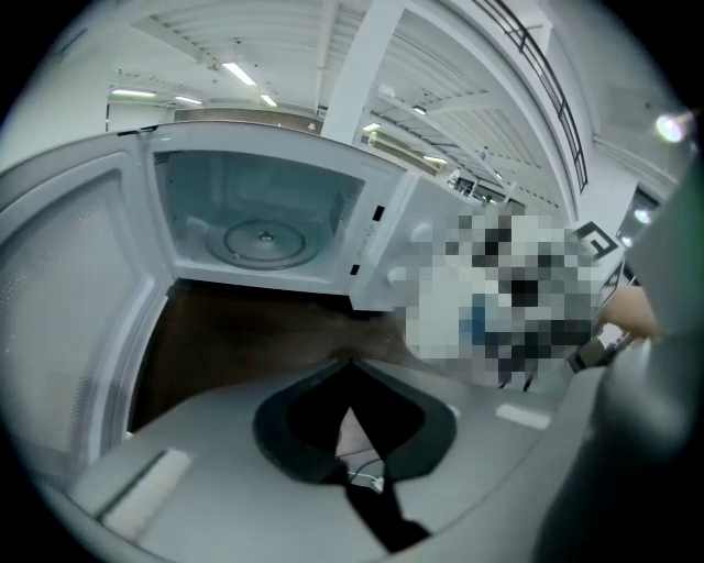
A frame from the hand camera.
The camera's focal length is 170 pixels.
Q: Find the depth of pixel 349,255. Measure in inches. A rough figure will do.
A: 10
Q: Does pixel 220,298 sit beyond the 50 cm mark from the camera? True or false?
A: False.
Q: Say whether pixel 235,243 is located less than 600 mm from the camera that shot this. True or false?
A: True.
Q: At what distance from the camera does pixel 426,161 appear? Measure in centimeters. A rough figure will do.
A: 497
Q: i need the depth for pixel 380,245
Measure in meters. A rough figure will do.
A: 0.23
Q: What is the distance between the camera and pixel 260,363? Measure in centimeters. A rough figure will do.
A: 20
